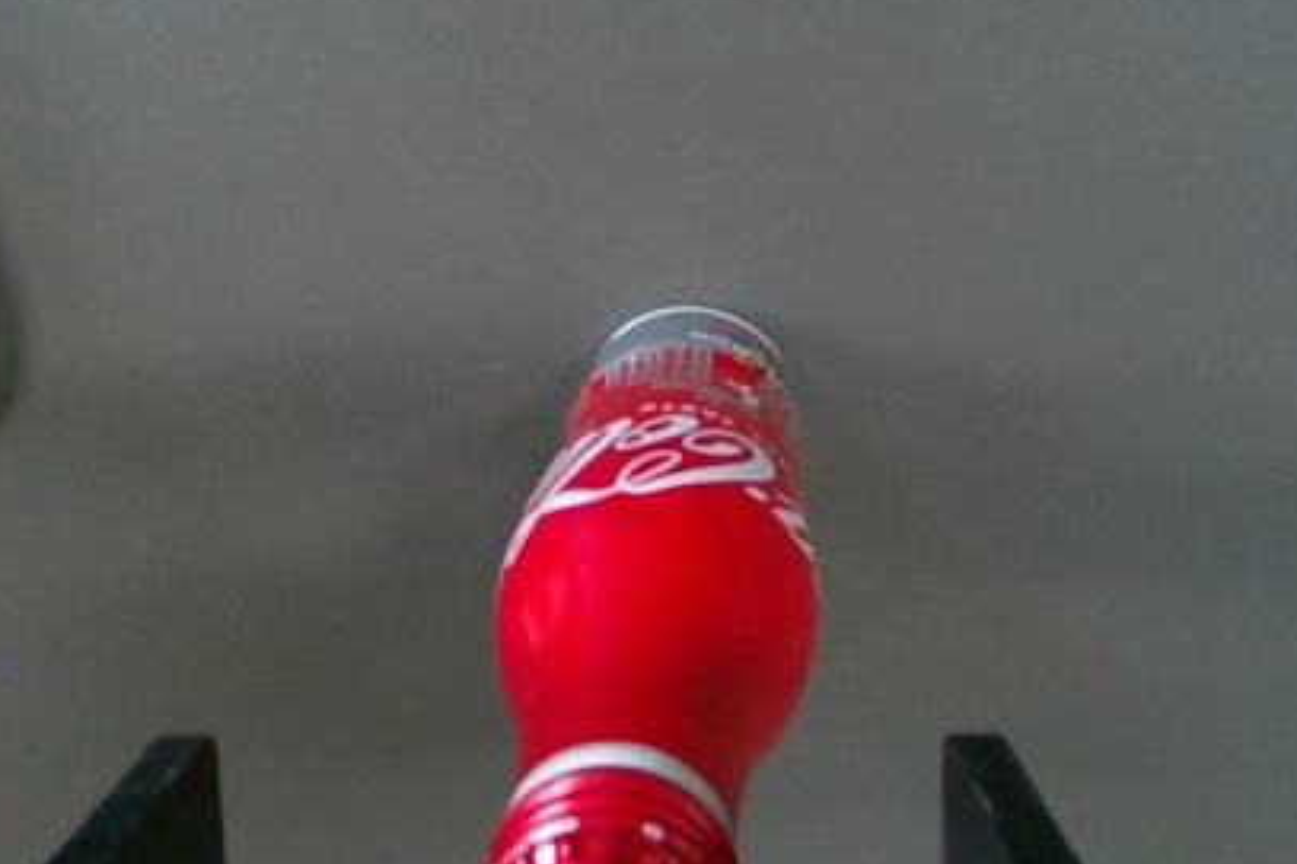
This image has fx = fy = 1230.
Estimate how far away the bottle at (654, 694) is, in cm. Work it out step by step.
True span ≈ 3.9 cm
Edge pixels: (503, 686), (796, 703)
Span in the image = sqrt((796 - 503)^2 + (703 - 686)^2) = 293 px
Depth = focal length * true span / span in the image = 1230 * 3.9 / 293 = 16.4 cm
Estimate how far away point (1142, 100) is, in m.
0.269
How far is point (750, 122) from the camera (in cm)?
27.4
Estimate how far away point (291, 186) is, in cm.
28.3
